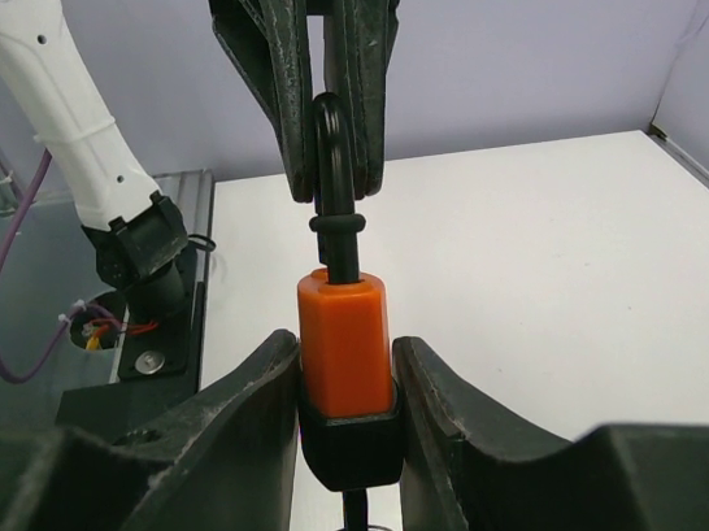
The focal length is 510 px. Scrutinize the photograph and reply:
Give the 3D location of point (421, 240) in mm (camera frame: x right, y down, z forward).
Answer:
(87, -32, 667)

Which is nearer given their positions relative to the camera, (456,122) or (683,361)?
(683,361)

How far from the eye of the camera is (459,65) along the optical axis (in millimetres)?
763

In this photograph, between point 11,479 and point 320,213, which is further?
point 320,213

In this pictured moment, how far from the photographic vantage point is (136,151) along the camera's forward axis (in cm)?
78.1

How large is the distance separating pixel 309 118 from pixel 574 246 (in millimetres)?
603

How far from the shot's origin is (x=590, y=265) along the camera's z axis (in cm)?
61.6

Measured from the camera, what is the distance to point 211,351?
54.7 centimetres

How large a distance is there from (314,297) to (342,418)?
0.085 ft

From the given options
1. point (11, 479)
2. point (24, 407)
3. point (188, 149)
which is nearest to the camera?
point (11, 479)

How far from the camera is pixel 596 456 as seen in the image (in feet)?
0.108

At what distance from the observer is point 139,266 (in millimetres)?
491

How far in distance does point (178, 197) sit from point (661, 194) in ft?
2.288

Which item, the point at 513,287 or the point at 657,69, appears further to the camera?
the point at 657,69

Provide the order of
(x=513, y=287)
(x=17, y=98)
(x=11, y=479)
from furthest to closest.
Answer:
(x=513, y=287), (x=17, y=98), (x=11, y=479)

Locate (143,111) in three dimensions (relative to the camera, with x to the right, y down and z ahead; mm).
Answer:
(-306, -224, 742)

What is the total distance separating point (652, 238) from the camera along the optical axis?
2.129 ft

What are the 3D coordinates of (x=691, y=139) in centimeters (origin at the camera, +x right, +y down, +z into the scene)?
(52.9, -19.8, 79.4)

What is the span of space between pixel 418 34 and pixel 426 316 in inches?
16.27

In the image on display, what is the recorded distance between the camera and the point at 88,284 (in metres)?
0.634

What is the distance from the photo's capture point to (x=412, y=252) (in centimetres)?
65.0

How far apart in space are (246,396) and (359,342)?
1.04 inches

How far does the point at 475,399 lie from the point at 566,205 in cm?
68.1
